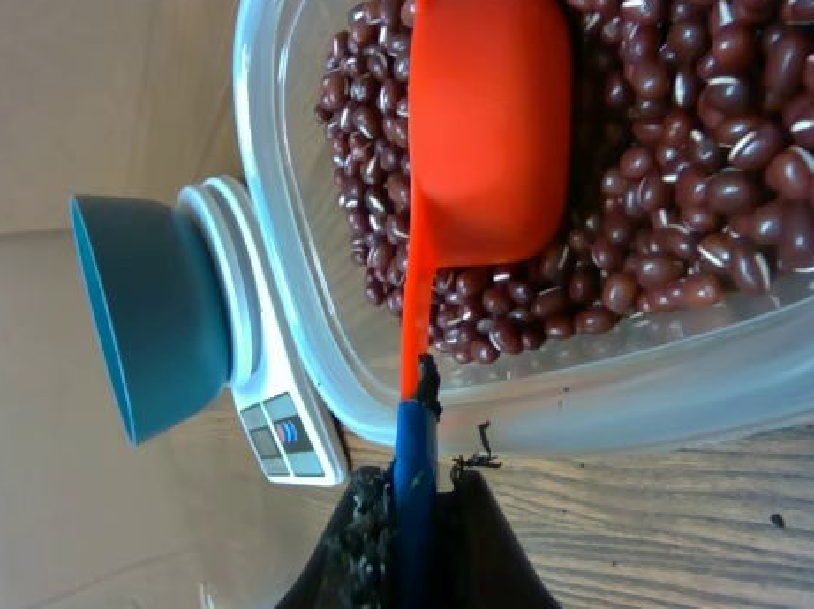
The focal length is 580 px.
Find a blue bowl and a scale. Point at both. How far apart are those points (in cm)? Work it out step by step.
Blue bowl: pixel (154, 292), depth ≈ 31.8 cm
Scale: pixel (285, 415), depth ≈ 36.3 cm
Offset in the image plane ≈ 9.9 cm
Depth offset = 36.3 - 31.8 = 4.5 cm
Distance = √(offset in the image plane² + depth offset²) = √(9.9² + 4.5²) = 10.9 cm
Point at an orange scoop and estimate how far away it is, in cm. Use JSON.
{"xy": [491, 55], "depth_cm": 10.1}
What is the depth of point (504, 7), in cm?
10.0
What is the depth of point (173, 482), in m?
1.07
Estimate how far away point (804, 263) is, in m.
0.07
